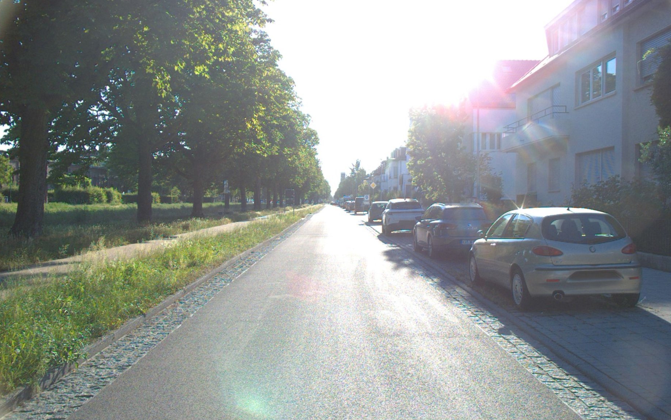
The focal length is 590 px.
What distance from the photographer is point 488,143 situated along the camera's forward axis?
133ft

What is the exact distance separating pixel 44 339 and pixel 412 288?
620 centimetres

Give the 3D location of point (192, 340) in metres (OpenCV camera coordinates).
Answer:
(-1.57, 1.36, 6.48)

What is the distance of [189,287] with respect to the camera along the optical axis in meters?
9.94

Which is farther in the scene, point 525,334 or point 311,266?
point 311,266

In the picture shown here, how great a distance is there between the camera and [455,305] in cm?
874

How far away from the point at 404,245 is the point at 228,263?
8080mm

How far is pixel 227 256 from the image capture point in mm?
14117

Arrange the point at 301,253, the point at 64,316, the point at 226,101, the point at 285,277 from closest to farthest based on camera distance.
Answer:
the point at 64,316, the point at 285,277, the point at 301,253, the point at 226,101

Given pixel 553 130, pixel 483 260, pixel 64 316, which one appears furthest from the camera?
pixel 553 130

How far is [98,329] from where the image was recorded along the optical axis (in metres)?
6.23

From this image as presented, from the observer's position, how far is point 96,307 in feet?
22.9

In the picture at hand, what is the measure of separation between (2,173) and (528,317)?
75209 millimetres

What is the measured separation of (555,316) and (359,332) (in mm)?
2772

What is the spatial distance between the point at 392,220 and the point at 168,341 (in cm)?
2054

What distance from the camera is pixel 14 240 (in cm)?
1496

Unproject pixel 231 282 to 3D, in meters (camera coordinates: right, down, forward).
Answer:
(-1.91, 1.26, 10.82)

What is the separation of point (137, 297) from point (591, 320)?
600 centimetres

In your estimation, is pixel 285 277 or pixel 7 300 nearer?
pixel 7 300

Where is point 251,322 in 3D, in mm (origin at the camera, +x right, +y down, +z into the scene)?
(-1042, 1325, 7288)

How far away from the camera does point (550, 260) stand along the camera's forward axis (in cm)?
794

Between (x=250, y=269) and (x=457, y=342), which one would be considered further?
(x=250, y=269)

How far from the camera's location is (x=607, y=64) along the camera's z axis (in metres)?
23.3
